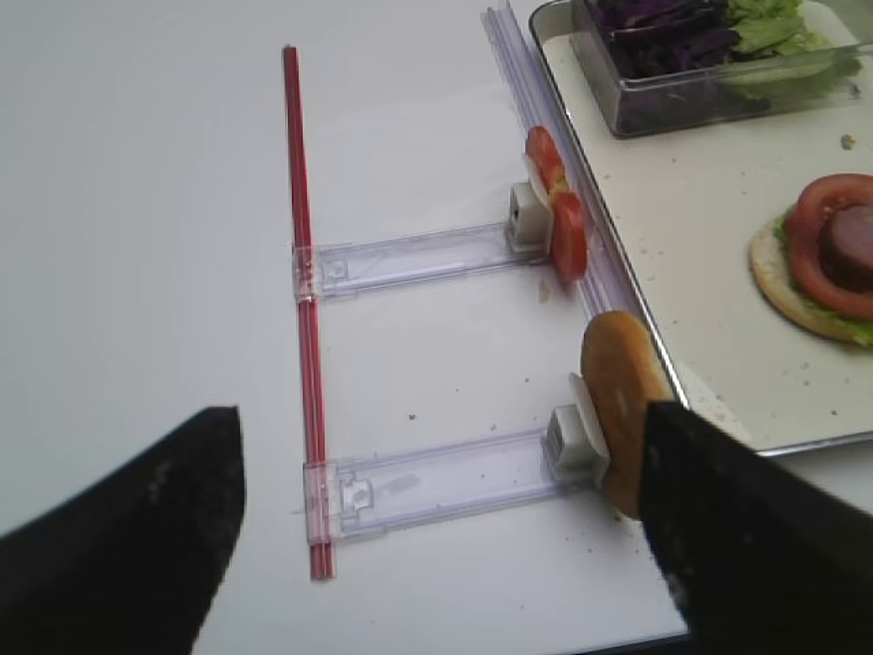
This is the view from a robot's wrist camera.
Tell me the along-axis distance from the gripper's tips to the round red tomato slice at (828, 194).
The round red tomato slice at (828, 194) is 27 cm ahead.
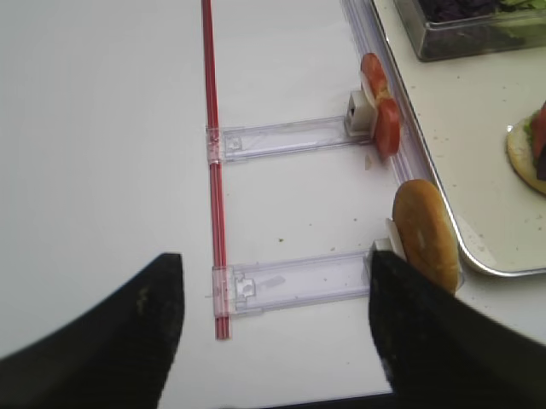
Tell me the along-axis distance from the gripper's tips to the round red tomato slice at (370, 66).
The round red tomato slice at (370, 66) is 27 cm ahead.
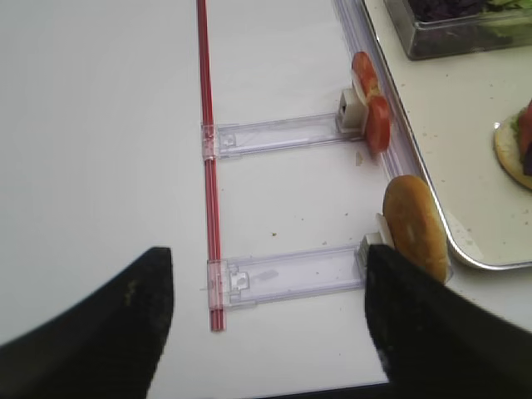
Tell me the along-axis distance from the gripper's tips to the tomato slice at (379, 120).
The tomato slice at (379, 120) is 23 cm ahead.
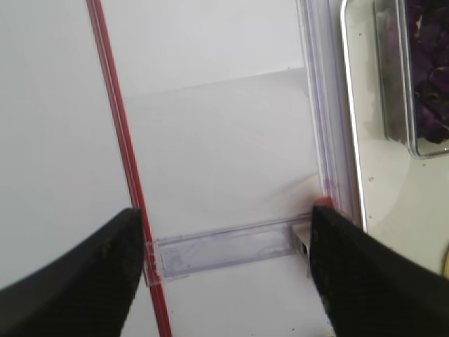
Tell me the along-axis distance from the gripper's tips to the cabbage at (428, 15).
The cabbage at (428, 15) is 17 cm ahead.
